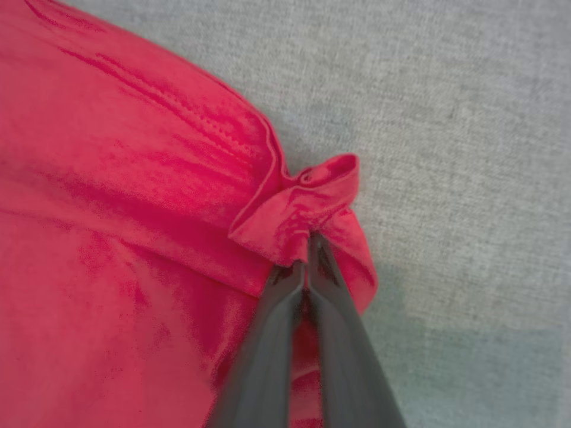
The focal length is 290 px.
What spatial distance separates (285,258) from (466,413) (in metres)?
0.085

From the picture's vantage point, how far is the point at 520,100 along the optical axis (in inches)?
3.24

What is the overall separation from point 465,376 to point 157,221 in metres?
0.115

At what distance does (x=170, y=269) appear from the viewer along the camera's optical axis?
0.318ft

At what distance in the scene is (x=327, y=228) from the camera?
0.293 ft

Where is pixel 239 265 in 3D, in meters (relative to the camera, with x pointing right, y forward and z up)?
(-0.014, 0.093, -0.016)

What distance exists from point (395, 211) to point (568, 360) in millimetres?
80

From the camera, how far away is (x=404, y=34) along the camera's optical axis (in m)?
0.083

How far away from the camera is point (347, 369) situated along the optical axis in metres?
0.058

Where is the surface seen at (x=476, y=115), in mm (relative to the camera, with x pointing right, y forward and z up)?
(57, 84, 29)

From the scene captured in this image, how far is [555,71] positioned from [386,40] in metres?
0.051

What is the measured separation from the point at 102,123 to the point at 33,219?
0.139 ft

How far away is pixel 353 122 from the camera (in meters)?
0.087

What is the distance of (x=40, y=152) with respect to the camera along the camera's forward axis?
0.313ft

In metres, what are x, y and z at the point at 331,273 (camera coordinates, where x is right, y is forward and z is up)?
(0.013, 0.081, -0.016)

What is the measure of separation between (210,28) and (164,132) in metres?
0.035

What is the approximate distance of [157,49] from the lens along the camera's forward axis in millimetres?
89

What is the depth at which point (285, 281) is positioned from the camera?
0.079m
